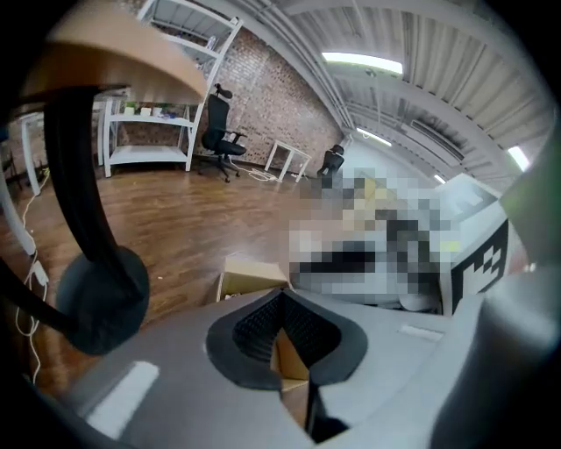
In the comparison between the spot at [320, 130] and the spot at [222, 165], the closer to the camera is the spot at [222, 165].
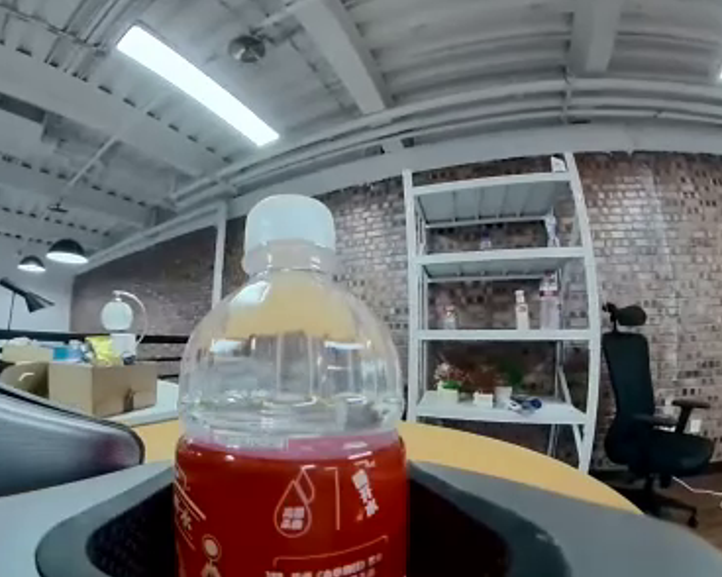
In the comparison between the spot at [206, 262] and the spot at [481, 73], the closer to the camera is the spot at [481, 73].
